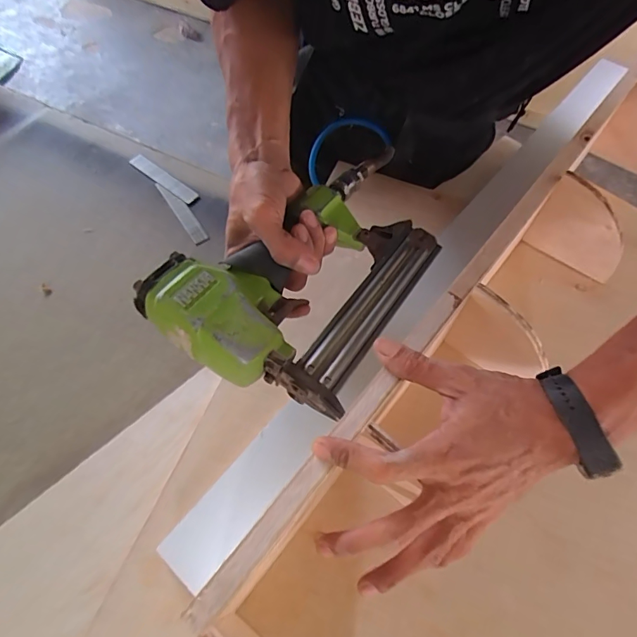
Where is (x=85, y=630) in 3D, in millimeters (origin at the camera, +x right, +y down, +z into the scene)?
(-167, 223, 305)

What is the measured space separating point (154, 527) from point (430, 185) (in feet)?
1.607

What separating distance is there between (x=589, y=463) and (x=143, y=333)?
0.405 m

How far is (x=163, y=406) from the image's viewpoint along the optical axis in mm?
395

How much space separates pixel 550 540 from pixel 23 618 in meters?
0.407

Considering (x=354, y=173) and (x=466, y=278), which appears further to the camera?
(x=354, y=173)

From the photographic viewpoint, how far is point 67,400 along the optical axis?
1.350 ft

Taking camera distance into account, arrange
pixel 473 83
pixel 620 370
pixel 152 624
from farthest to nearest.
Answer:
1. pixel 473 83
2. pixel 152 624
3. pixel 620 370

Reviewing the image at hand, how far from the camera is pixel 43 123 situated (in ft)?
2.044

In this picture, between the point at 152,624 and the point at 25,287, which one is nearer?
the point at 152,624

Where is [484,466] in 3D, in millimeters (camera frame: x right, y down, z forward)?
(102, 91, 262)

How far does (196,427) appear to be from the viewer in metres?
0.378

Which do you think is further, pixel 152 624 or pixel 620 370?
pixel 152 624

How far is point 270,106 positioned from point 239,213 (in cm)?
11.6

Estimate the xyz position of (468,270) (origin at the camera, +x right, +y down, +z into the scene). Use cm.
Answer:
(13.0, -4.1, 36.9)

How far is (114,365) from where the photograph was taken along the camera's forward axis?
1.427 ft

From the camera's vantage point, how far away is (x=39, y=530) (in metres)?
0.338

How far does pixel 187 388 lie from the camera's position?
40.5 cm

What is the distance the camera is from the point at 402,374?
0.307 m

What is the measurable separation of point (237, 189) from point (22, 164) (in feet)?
1.323

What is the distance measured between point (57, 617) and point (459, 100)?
0.542 metres

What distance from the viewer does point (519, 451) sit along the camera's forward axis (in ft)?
0.859

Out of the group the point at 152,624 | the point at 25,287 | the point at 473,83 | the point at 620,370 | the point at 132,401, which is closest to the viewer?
the point at 620,370
